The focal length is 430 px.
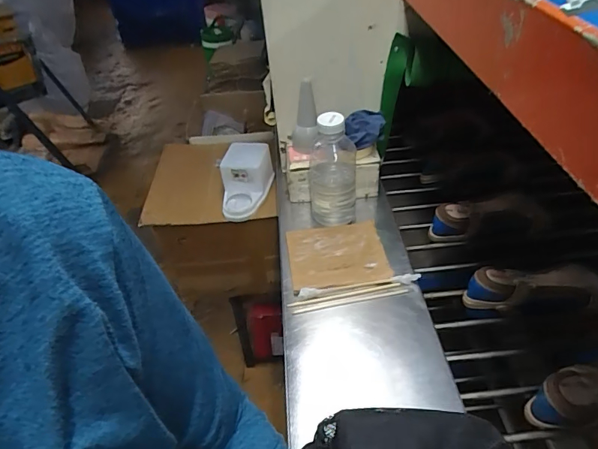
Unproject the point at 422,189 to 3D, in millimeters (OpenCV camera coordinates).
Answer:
(308, -87, 1037)

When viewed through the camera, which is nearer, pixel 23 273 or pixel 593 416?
pixel 23 273

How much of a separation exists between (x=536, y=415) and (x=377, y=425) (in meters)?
0.25

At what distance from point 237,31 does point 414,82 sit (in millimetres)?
1140

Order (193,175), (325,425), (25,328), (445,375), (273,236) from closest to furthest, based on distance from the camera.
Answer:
(25,328) → (325,425) → (445,375) → (273,236) → (193,175)

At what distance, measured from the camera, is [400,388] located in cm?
59.3

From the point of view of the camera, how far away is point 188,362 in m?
0.25

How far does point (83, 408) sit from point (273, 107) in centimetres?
85.5

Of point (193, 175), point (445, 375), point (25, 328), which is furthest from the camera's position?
point (193, 175)

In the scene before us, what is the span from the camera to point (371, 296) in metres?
0.72

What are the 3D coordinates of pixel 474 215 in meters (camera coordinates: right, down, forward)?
(0.357, -0.019, 0.839)

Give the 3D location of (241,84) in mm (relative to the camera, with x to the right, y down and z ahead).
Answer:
(-194, -478, 1472)

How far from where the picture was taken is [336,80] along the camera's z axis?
1128mm

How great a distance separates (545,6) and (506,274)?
47.7 centimetres

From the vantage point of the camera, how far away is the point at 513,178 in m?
0.99

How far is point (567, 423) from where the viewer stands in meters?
0.55

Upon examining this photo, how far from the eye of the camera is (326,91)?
1179 millimetres

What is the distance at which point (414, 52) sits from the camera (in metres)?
0.80

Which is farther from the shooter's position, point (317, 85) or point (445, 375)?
point (317, 85)

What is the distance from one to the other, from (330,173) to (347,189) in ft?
0.15

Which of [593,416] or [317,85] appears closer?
[593,416]

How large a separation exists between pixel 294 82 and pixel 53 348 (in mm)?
800

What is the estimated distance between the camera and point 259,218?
104.0 cm
